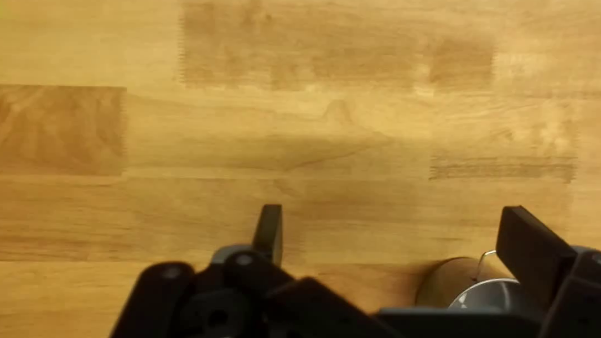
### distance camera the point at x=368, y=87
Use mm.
348

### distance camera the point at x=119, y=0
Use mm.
341

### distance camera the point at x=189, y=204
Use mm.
354

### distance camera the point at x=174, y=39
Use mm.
344

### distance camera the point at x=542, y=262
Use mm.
127

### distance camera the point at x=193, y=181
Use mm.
353

